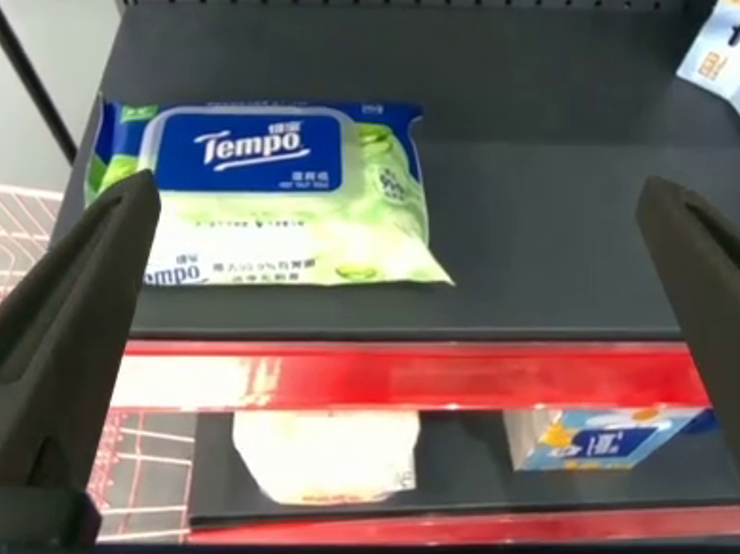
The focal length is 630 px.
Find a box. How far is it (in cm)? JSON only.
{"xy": [560, 439], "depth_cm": 58.1}
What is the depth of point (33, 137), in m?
1.37
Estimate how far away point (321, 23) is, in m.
0.48
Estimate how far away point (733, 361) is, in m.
0.09
